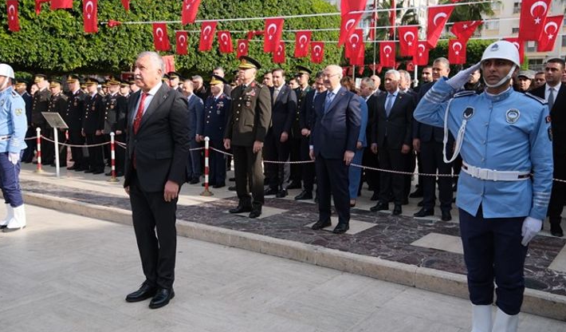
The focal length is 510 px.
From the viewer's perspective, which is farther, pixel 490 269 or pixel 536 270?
pixel 536 270

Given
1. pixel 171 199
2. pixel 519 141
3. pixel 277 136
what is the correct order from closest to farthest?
pixel 519 141 < pixel 171 199 < pixel 277 136

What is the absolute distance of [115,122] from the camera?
1204 centimetres

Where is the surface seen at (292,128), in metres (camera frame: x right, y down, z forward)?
(0.20, -0.75, 10.08)

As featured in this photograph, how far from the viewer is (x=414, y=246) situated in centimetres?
604

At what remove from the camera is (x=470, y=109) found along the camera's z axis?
3596mm

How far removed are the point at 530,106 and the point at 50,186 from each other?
9.40 meters

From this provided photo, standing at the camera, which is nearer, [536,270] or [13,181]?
[536,270]

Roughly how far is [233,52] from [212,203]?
55.6 feet

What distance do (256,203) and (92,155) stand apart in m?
6.45

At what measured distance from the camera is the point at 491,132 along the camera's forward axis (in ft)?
11.2

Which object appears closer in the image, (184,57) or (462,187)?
(462,187)

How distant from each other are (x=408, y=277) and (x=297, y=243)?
4.77ft

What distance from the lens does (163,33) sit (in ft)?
57.1

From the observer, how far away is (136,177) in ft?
14.9

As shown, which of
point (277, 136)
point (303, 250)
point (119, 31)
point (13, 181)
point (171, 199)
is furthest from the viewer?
point (119, 31)

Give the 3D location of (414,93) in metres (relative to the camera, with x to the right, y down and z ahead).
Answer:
(2.15, -1.18, 8.37)

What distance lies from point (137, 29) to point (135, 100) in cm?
1641

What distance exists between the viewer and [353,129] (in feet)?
21.7

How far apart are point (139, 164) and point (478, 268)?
2846 millimetres

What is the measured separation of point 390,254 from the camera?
564 centimetres

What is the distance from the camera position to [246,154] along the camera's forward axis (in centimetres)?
779

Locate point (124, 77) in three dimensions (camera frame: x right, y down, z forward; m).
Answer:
(-7.07, -3.97, 22.62)
